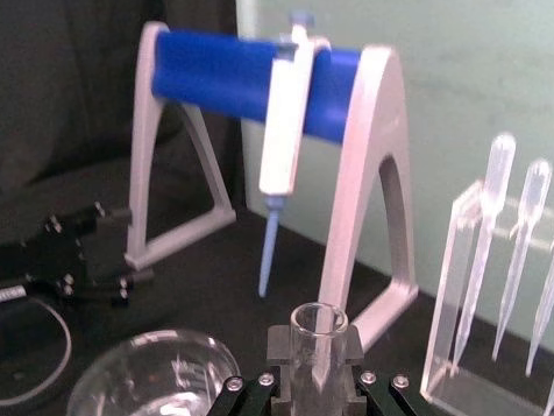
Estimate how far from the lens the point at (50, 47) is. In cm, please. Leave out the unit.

73.3

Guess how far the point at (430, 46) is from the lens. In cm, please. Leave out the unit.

70.7

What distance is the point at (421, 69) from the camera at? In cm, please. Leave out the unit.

73.2

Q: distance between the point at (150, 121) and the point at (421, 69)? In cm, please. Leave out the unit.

45.0

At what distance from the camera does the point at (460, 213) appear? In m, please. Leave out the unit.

0.300

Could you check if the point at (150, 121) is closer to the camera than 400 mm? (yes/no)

no

